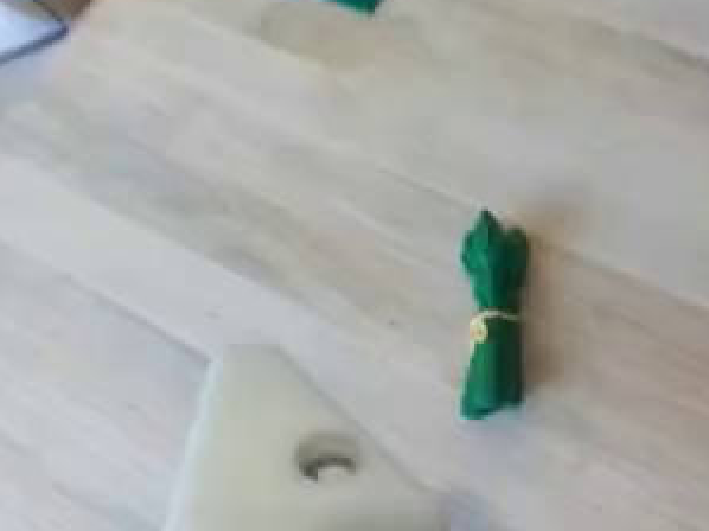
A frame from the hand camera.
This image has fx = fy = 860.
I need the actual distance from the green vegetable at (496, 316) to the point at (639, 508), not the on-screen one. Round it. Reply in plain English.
My estimate is 11 centimetres.

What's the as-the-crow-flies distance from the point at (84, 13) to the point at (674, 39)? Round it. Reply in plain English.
I'd say 37 centimetres.

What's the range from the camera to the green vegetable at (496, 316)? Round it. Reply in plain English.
It's 40 centimetres away.

